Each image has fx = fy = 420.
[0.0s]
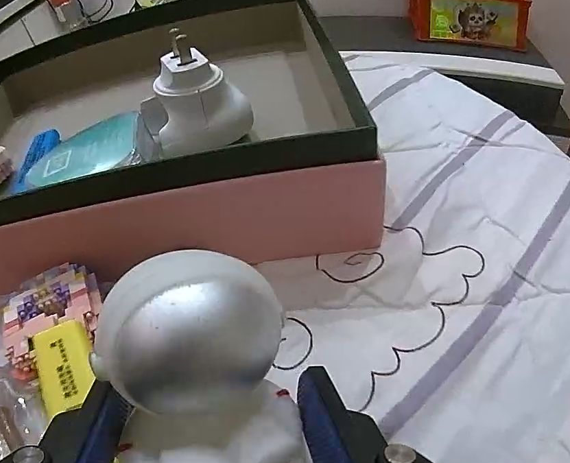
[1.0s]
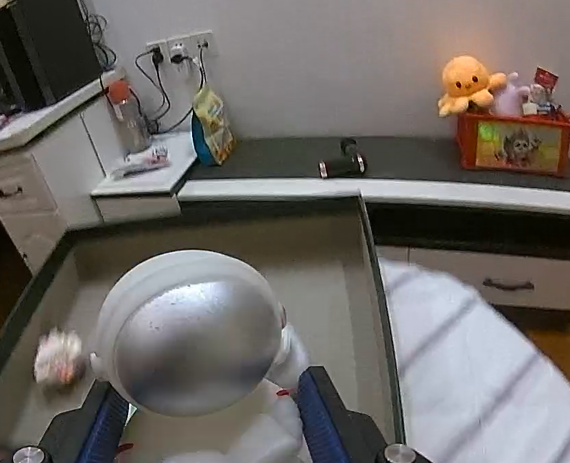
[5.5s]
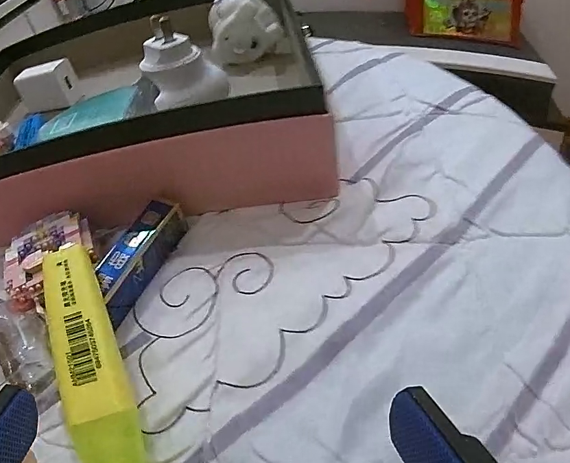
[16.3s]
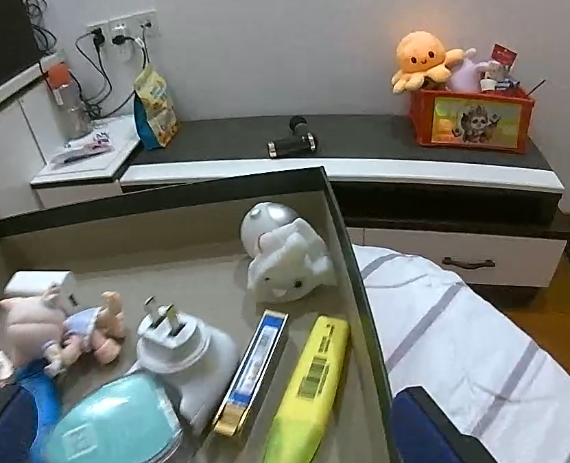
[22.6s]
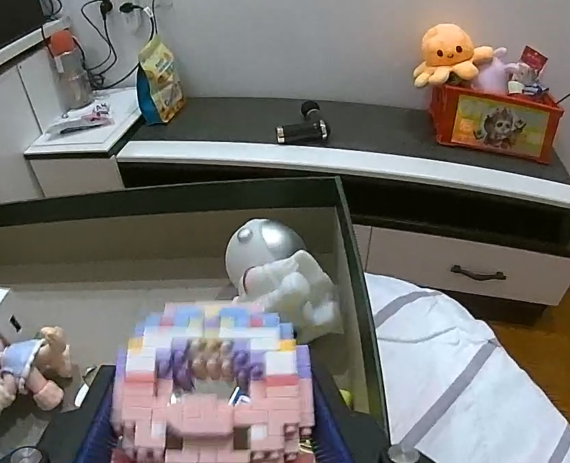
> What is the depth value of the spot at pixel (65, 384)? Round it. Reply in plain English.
19 cm, roughly.
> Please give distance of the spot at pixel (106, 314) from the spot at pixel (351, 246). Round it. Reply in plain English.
Around 15 cm.
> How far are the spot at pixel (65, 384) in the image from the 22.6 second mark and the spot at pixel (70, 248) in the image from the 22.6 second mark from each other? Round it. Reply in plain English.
~10 cm
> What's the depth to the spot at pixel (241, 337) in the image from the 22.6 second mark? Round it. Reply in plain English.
Approximately 11 cm.
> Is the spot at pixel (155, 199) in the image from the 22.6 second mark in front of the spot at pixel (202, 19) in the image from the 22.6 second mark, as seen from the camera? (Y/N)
Y
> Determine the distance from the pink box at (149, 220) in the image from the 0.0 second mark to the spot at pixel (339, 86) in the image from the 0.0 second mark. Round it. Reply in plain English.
Around 11 cm, point to point.
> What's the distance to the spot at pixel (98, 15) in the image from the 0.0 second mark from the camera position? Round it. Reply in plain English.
It's roughly 124 cm from the lens.
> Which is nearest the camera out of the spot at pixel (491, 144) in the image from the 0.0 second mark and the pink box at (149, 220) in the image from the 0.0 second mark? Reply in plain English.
It's the pink box at (149, 220) in the image from the 0.0 second mark.
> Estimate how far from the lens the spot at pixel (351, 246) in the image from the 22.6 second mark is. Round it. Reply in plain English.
I'd say 20 cm.
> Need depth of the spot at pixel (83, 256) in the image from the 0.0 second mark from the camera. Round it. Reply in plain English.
Around 17 cm.
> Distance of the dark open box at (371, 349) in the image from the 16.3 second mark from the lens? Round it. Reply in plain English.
Looks like 19 cm.
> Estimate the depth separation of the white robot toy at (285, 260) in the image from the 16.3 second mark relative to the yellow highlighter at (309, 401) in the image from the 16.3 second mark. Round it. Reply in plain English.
Roughly 5 cm.
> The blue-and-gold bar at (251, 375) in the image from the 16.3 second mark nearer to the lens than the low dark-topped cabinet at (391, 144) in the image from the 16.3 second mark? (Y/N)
Y
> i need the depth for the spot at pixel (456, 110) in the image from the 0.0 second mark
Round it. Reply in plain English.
It's roughly 24 cm from the lens.
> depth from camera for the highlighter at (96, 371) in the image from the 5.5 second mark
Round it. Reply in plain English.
I'd say 13 cm.
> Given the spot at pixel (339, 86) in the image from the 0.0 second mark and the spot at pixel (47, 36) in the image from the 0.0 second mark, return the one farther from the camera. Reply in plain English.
The farther one is the spot at pixel (47, 36) in the image from the 0.0 second mark.
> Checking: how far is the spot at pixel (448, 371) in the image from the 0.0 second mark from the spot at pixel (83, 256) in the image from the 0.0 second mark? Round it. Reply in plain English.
About 16 cm.
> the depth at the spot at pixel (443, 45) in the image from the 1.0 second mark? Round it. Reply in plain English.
111 cm or so.
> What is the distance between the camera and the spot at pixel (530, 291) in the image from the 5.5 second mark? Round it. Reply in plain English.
The depth is 16 cm.
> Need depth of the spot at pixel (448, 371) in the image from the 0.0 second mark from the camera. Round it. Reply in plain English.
Around 14 cm.
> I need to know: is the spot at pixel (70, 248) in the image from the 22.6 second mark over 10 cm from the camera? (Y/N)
Y
